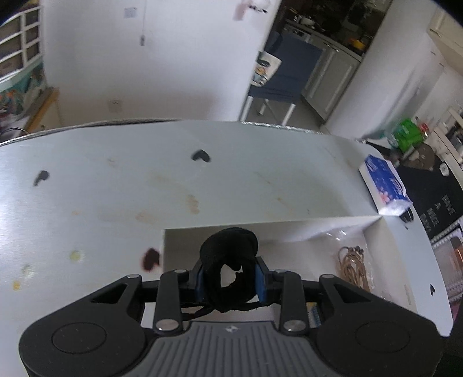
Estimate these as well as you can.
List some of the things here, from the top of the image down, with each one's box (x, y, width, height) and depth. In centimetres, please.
- blue chair: [240, 33, 82, 93], 98.8 cm
- white kitchen cabinet: [305, 46, 55, 74], 157.7 cm
- blue tissue pack: [359, 155, 53, 61], 32.4 cm
- white box: [161, 216, 256, 105], 26.4 cm
- brown cord bundle: [338, 246, 32, 46], 24.6 cm

